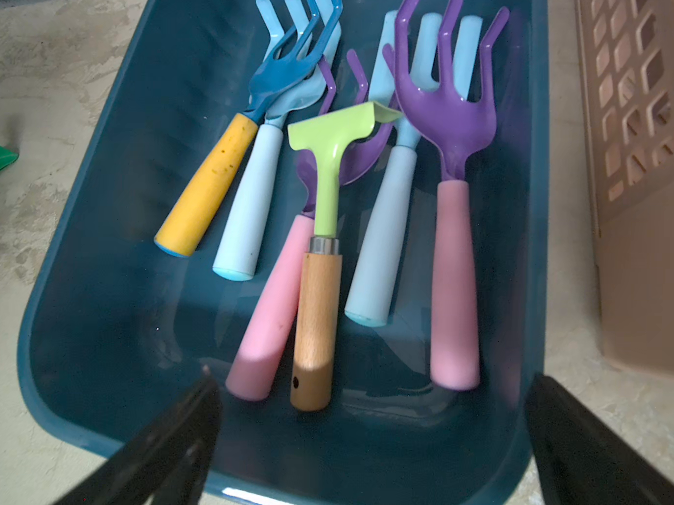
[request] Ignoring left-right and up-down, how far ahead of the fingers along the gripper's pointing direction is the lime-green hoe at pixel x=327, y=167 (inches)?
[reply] 4.9 in.
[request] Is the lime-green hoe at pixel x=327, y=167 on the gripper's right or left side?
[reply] Left.
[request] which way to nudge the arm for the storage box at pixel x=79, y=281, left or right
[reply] Left.
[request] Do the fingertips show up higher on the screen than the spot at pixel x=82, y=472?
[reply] Yes.
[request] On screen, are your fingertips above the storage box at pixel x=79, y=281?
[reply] No.
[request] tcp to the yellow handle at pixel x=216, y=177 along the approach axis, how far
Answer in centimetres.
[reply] 15.7 cm.
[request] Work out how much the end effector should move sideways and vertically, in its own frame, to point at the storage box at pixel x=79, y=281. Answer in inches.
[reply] 6.7 in to the left, 1.0 in down.
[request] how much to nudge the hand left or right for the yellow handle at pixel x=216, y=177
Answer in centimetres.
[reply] 11.5 cm to the left.
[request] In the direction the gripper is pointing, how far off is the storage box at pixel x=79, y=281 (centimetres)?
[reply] 8.8 cm.
